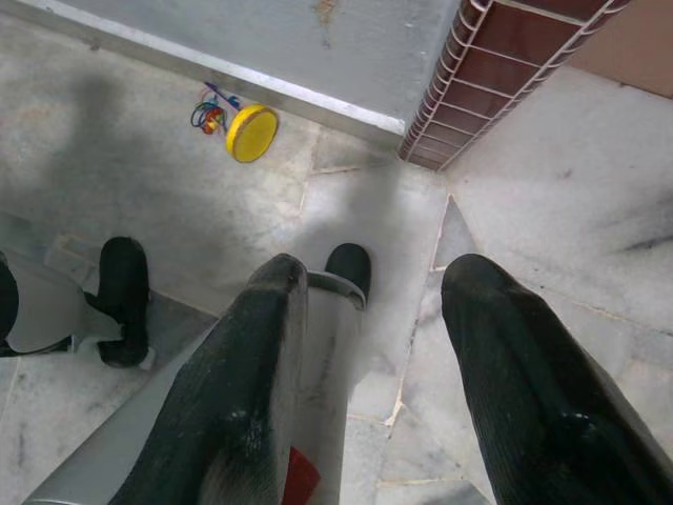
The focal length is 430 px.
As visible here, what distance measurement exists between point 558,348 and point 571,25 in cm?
20.5

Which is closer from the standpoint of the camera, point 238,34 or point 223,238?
point 238,34

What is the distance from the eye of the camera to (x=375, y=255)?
64.2cm

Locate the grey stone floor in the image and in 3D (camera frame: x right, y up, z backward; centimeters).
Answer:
(547, 210), at (31.1, 5.4, -62.9)

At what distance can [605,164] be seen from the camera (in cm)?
61.5

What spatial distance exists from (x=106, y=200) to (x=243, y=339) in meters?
0.693

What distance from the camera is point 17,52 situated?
0.667 m

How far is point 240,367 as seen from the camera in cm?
6.1

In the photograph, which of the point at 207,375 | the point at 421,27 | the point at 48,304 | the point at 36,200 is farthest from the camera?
the point at 36,200

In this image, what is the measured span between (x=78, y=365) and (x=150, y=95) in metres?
0.435

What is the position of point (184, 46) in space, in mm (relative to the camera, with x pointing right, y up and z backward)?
(-196, 260, -554)

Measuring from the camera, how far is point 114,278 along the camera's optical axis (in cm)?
63.7

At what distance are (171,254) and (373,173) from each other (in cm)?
33.2

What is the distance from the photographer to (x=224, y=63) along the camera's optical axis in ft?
1.821

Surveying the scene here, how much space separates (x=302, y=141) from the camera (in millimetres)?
641

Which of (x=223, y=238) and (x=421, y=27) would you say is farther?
(x=223, y=238)

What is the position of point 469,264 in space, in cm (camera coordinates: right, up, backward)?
(3.0, -0.4, -9.6)

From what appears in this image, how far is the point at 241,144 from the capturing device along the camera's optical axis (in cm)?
58.9
